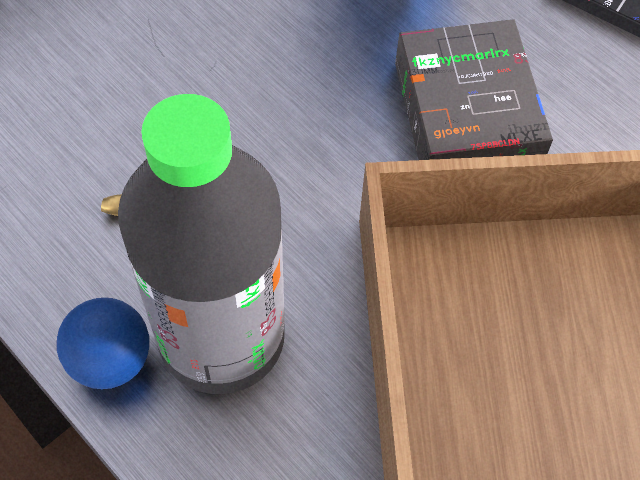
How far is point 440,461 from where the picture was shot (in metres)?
0.47

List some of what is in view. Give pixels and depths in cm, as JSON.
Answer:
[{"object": "bottle", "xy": [205, 248], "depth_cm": 37.2}, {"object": "box", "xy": [471, 92], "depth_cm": 54.1}]

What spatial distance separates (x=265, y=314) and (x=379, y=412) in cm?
8.3

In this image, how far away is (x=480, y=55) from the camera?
0.55 m

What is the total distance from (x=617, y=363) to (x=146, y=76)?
0.981 ft

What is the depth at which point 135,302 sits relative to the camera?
0.51 meters

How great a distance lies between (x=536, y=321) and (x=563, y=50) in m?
0.18

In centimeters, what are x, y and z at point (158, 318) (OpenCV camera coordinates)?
(-6.8, 3.3, 42.8)

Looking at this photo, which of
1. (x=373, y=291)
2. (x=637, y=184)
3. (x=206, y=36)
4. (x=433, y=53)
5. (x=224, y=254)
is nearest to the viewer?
(x=224, y=254)

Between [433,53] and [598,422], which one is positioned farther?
[433,53]

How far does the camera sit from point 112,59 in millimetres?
583

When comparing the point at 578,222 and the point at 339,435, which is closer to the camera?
the point at 339,435

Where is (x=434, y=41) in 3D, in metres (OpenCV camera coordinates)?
(0.063, -0.109, 0.556)

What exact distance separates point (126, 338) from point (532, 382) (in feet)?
0.64

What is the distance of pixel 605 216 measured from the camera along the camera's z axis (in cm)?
53.7

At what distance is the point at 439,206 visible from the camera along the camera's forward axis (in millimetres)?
515

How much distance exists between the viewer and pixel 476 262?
0.52m

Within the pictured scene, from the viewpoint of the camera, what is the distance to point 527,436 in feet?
1.57
